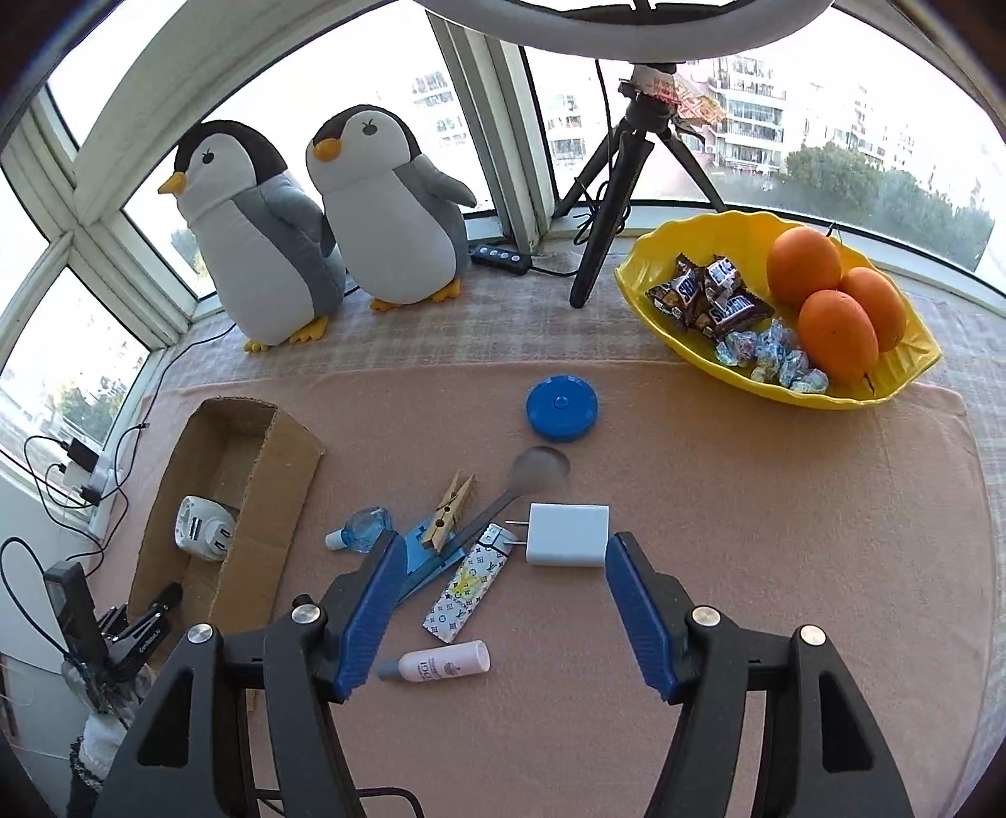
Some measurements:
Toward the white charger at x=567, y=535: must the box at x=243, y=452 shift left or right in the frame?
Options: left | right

right

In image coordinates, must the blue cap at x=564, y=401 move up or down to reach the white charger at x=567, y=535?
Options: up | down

down

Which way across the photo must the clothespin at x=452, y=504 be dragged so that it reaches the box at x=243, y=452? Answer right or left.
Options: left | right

left

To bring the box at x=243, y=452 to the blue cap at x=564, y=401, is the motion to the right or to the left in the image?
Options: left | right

right

